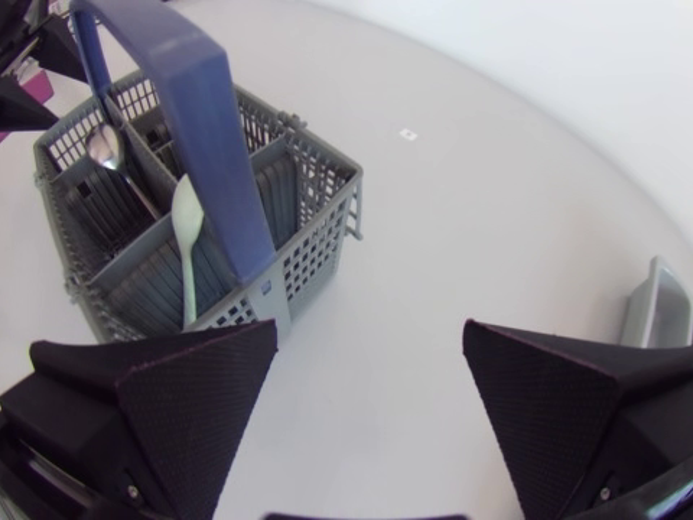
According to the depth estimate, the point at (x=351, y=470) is one hundred ninety-two millimetres from the camera.
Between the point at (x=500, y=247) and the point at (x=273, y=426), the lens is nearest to the point at (x=273, y=426).
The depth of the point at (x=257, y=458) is one hundred ninety millimetres.
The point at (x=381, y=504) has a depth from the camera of one hundred eighty millimetres.
